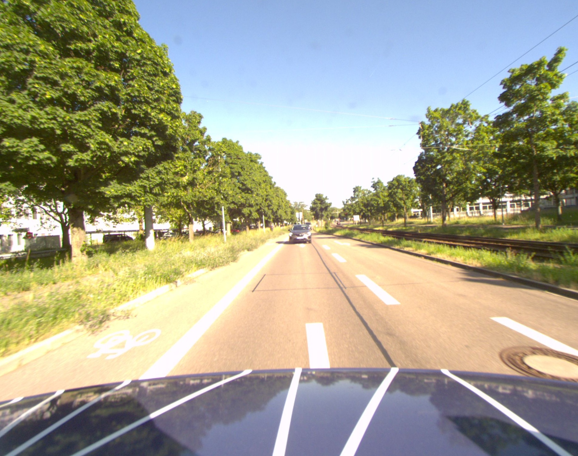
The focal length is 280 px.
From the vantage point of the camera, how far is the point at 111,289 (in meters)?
5.98

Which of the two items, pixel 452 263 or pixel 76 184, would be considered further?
pixel 76 184

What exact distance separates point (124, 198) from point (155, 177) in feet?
4.62

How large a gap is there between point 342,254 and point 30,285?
11.9m

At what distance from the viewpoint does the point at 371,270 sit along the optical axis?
9.60m

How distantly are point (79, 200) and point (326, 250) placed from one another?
39.3ft

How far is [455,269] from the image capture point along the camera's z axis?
8.61 metres

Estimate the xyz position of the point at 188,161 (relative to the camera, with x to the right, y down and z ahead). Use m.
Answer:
(-7.79, -5.18, 22.57)

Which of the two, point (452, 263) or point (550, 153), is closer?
point (452, 263)

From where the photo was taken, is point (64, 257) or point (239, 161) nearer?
point (64, 257)

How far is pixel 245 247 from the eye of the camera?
53.0 feet

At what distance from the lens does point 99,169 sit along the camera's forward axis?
10233mm

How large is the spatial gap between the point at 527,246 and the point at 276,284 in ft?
47.1

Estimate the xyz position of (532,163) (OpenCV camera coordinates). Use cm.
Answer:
(1575, -418, 1778)

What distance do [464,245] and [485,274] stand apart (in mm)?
11069

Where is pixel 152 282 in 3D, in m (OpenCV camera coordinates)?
(-3.51, 1.42, 7.51)

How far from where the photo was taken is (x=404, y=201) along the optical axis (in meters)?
39.9

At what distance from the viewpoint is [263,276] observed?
9.24m

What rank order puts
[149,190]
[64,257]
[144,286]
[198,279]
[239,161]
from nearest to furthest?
[144,286]
[198,279]
[149,190]
[64,257]
[239,161]

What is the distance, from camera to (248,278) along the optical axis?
9051 millimetres

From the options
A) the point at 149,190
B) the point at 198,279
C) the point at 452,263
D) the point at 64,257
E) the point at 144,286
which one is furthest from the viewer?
the point at 64,257

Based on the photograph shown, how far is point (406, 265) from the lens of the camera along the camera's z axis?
10172 millimetres

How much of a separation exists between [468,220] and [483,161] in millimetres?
24350
